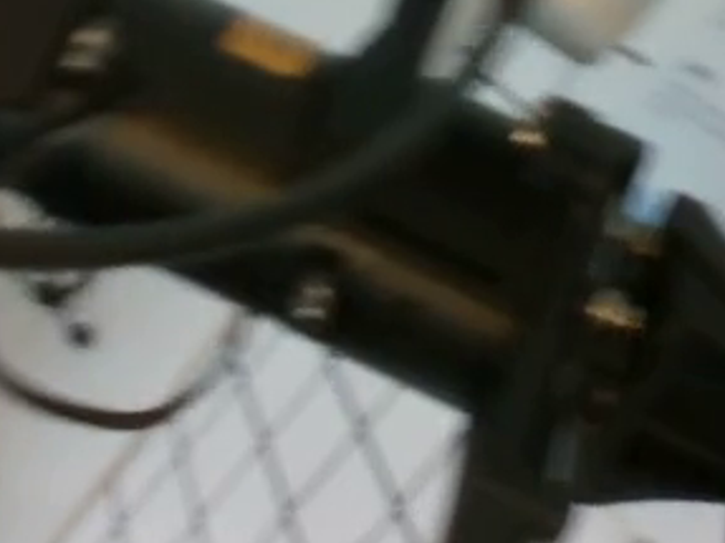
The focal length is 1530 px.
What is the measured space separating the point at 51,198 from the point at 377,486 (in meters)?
0.215

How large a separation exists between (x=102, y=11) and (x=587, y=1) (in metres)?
0.097

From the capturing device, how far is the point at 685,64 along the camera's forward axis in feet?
1.482

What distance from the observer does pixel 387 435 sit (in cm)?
49.6

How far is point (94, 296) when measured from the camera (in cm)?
76.9

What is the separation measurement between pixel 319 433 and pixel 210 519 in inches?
2.34

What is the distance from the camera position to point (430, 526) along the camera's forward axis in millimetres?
454

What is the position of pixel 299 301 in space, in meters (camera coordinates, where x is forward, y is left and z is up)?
(0.298, 0.012, -0.006)

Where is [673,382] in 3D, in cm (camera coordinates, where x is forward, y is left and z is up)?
(29.7, -6.0, -2.2)

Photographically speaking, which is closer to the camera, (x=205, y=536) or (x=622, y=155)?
(x=622, y=155)

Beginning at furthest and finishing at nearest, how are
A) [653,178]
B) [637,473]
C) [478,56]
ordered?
[653,178] > [637,473] > [478,56]

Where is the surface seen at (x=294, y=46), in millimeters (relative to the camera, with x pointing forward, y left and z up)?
(301, 14, 44)

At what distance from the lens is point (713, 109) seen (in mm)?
425

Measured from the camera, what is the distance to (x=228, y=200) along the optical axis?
0.950 ft

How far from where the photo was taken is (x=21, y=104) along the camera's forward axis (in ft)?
0.939

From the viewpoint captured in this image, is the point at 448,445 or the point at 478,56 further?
the point at 448,445

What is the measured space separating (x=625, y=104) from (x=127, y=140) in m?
0.221

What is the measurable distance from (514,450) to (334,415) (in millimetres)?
262

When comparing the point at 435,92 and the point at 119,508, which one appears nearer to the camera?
the point at 435,92

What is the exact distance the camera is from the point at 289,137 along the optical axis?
29.0 centimetres

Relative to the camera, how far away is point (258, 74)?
0.962 feet

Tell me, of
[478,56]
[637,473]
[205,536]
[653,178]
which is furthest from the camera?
[205,536]
